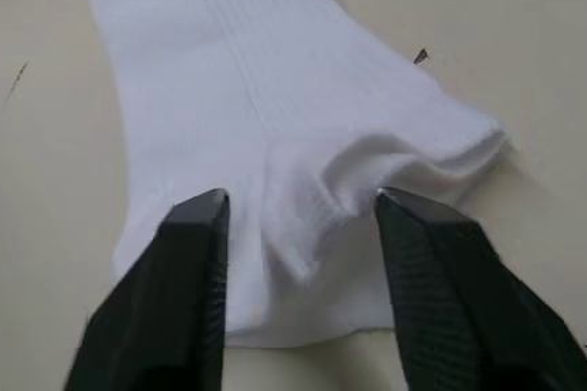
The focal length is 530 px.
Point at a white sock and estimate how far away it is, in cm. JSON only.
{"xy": [259, 95], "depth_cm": 15.9}
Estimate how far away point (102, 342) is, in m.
0.064
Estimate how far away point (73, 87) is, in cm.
19.7
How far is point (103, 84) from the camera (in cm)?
19.3
